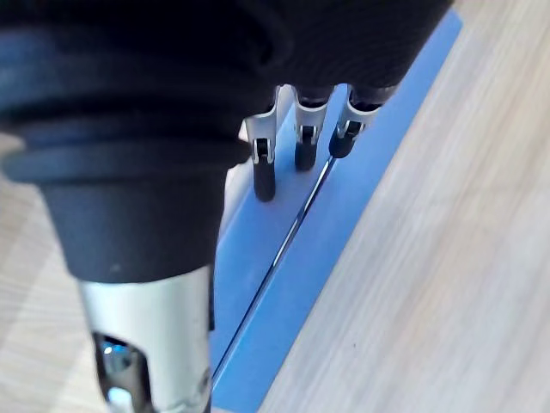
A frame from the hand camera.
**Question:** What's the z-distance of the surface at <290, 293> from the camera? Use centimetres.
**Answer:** Roughly 19.5 centimetres

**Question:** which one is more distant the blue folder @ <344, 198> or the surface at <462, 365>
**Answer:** The blue folder @ <344, 198>

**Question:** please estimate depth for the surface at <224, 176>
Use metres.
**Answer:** Roughly 0.064 metres

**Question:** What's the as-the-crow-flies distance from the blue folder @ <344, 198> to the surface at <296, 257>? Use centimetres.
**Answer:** Roughly 5.8 centimetres

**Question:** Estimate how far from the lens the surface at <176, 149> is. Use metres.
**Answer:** Roughly 0.051 metres

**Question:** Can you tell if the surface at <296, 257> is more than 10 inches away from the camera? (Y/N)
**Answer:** N

